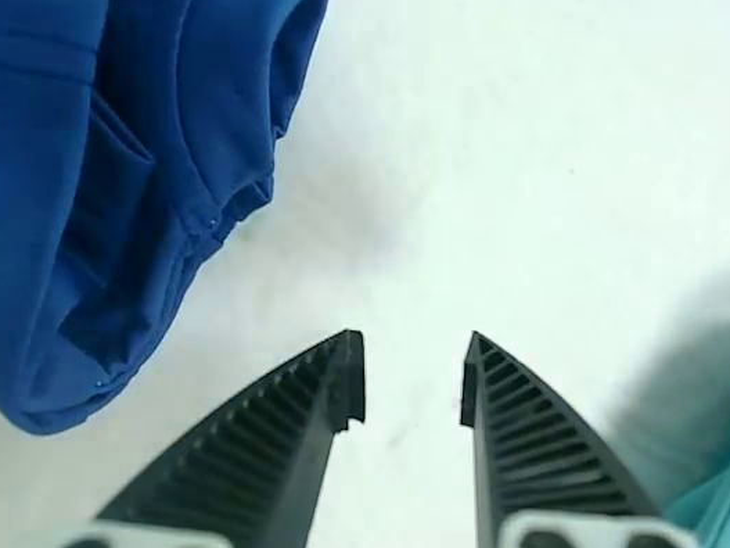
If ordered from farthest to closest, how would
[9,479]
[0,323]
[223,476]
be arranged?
[9,479]
[0,323]
[223,476]

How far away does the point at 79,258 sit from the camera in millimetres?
139

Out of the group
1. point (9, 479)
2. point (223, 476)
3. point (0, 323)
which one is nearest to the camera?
point (223, 476)

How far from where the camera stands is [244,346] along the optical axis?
0.511ft

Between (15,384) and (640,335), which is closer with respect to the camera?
(15,384)

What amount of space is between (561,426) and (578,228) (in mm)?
78

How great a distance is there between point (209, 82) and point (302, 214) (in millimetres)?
38

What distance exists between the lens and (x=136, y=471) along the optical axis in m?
0.155

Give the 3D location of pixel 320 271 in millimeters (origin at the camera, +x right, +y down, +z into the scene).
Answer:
(-11, -1, 156)

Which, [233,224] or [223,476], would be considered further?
[233,224]

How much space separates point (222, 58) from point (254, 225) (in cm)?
4.0

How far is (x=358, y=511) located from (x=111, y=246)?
8.8cm

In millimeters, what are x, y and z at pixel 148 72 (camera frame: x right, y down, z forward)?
(-45, -42, 132)

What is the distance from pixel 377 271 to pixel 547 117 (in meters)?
0.060

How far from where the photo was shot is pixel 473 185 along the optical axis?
0.521ft

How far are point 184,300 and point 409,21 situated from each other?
0.288 feet

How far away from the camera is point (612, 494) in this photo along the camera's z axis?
8.3 centimetres

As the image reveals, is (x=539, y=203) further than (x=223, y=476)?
Yes

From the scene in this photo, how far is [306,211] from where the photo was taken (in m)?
0.155

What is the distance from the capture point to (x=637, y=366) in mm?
167

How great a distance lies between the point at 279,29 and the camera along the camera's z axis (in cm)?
13.2

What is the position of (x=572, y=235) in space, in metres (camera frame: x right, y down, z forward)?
(0.055, -0.010, 0.162)

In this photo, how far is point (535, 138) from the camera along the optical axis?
6.28 inches
